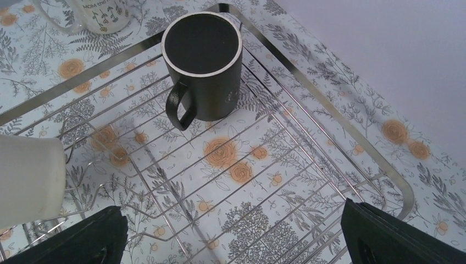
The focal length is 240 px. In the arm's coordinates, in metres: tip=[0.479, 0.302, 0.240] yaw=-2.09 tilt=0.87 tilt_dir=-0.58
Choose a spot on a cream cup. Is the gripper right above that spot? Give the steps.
Cream cup: pixel (27, 176)
Going straight down, the gripper lands at: (229, 233)
Offset right in the image ≈ -0.187 m
Offset up in the image ≈ 0.044 m
Image right, in the arm's axes = (cos(yaw), sin(yaw)) = (cos(-2.09), sin(-2.09)) = (-0.496, -0.868)
Image up, in the arm's axes = (-sin(yaw), cos(yaw)) = (0.868, -0.496)
Move = offset right * image right + offset up * image up = -0.187 * (-0.496, -0.868) + 0.044 * (0.868, -0.496) = (0.131, 0.140) m
New position = tip + move = (0.479, 0.302) + (0.131, 0.140) = (0.610, 0.442) m
Length of the move = sqrt(0.131^2 + 0.140^2) = 0.192 m
Lined up (within 0.02 m)? 0.192 >= 0.02, so no
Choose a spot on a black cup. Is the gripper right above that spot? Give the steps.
Black cup: pixel (202, 63)
Going straight down, the gripper lands at: (229, 233)
Offset right in the image ≈ -0.030 m
Offset up in the image ≈ 0.149 m
Image right, in the arm's axes = (cos(yaw), sin(yaw)) = (cos(-2.09), sin(-2.09)) = (-0.496, -0.868)
Image up, in the arm's axes = (-sin(yaw), cos(yaw)) = (0.868, -0.496)
Move = offset right * image right + offset up * image up = -0.030 * (-0.496, -0.868) + 0.149 * (0.868, -0.496) = (0.144, -0.048) m
New position = tip + move = (0.479, 0.302) + (0.144, -0.048) = (0.623, 0.254) m
Length of the move = sqrt(0.144^2 + (-0.048)^2) = 0.152 m
Lined up (within 0.02 m)? 0.152 >= 0.02, so no
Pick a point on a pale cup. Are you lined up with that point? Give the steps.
Pale cup: pixel (101, 14)
Going straight down, the gripper lands at: (229, 233)
Offset right in the image ≈ -0.209 m
Offset up in the image ≈ 0.322 m
Image right, in the arm's axes = (cos(yaw), sin(yaw)) = (cos(-2.09), sin(-2.09)) = (-0.496, -0.868)
Image up, in the arm's axes = (-sin(yaw), cos(yaw)) = (0.868, -0.496)
Move = offset right * image right + offset up * image up = -0.209 * (-0.496, -0.868) + 0.322 * (0.868, -0.496) = (0.383, 0.022) m
New position = tip + move = (0.479, 0.302) + (0.383, 0.022) = (0.862, 0.324) m
Length of the move = sqrt(0.383^2 + 0.022^2) = 0.384 m
Lined up (within 0.02 m)? 0.384 >= 0.02, so no
